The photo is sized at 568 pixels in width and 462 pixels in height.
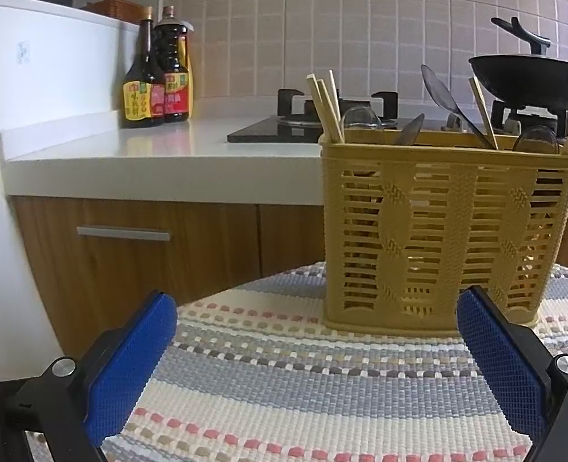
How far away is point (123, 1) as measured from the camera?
0.65 m

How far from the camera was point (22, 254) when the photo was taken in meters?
0.48

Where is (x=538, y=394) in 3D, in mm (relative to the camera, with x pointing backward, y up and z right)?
(-60, -40, 57)

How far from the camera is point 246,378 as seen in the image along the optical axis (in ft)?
0.91

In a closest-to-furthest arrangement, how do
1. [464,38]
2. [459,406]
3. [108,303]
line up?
[459,406]
[108,303]
[464,38]

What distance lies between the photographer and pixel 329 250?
0.972 feet

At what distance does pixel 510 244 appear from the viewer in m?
0.25

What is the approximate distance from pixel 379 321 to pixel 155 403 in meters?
0.21

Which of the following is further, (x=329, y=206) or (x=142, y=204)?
(x=142, y=204)

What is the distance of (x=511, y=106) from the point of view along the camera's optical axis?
0.58m

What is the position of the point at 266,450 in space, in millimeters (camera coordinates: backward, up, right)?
(-212, -153, -16)

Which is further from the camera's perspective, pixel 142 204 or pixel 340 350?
pixel 142 204

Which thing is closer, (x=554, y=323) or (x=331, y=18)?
(x=554, y=323)

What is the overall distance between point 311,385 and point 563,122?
647 millimetres

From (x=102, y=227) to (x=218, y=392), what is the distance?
29.4 cm

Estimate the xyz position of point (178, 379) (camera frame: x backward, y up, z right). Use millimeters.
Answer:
(-277, -129, -92)

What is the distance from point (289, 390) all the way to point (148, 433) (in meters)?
0.12

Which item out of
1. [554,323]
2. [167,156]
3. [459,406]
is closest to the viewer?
[459,406]

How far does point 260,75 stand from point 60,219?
67.3cm

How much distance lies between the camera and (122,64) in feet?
2.31

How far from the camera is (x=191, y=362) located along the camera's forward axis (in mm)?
296

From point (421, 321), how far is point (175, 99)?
0.73 meters

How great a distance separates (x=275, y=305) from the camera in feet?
1.21
